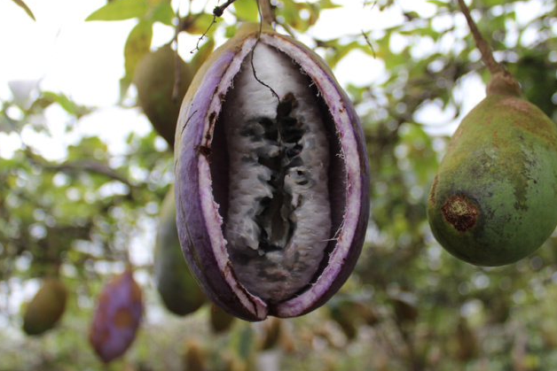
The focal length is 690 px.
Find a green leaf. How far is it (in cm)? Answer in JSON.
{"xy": [135, 51], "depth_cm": 39.8}
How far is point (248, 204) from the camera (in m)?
0.243
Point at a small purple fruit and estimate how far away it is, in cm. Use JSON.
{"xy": [270, 178], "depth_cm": 25.0}
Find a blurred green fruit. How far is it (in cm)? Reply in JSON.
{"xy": [174, 265], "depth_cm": 37.8}
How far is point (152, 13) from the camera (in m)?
0.386
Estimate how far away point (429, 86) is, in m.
0.549
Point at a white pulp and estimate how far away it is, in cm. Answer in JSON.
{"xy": [294, 182], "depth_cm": 24.6}
